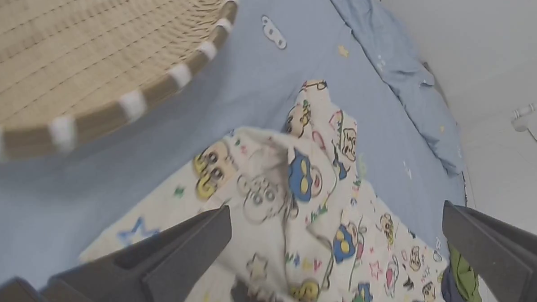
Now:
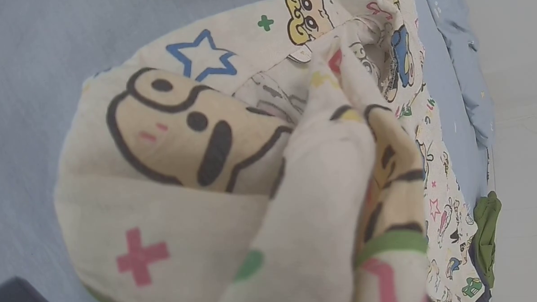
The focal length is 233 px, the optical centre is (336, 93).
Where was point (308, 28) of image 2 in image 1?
[214, 180]
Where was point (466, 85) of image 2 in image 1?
[422, 125]
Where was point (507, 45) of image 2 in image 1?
[468, 66]
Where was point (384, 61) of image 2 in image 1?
[288, 179]
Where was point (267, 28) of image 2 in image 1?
[180, 195]
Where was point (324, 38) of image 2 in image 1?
[228, 184]
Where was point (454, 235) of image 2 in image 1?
[407, 283]
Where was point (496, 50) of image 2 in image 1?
[459, 72]
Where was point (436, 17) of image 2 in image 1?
[380, 71]
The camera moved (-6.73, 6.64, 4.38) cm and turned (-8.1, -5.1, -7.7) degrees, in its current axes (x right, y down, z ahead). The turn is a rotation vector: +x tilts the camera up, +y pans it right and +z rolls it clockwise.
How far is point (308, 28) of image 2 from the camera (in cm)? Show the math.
In image 1: (214, 180)
Lens distortion: too large to triangulate
Estimated depth ≈ 12.9 cm
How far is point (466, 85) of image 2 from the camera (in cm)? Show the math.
In image 1: (422, 125)
Lens distortion: too large to triangulate
Estimated depth ≈ 66.3 cm
